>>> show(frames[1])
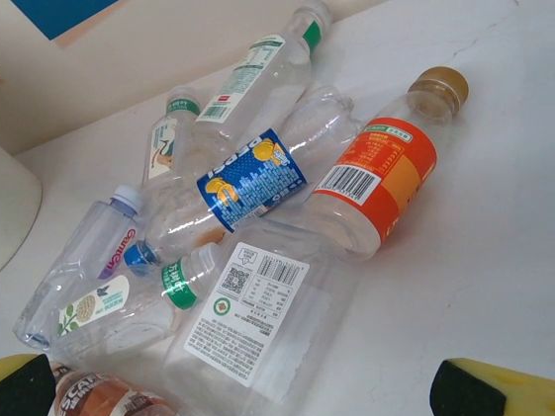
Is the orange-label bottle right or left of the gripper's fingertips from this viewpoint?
right
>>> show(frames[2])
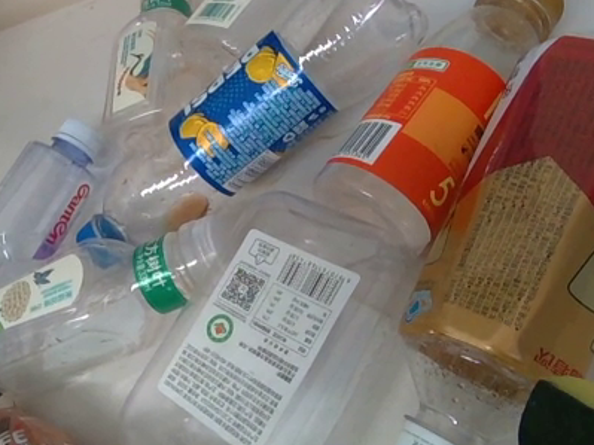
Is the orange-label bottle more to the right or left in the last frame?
right
